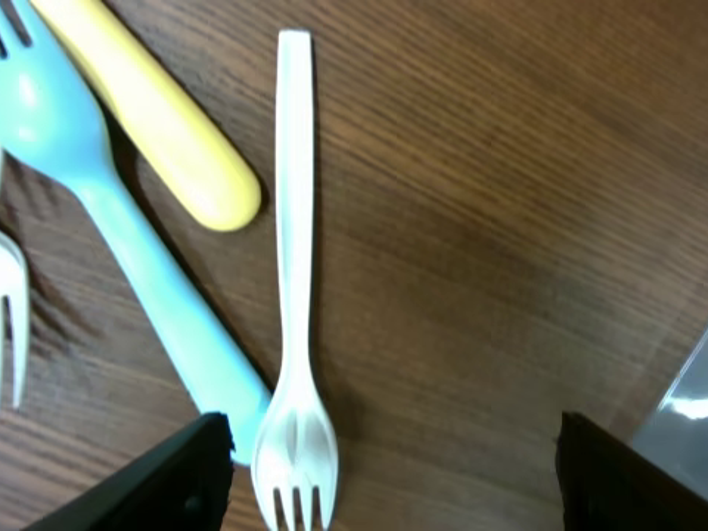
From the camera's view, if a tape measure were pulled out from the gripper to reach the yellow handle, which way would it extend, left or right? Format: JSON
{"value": "left"}
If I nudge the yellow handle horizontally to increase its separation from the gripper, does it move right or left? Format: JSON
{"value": "left"}
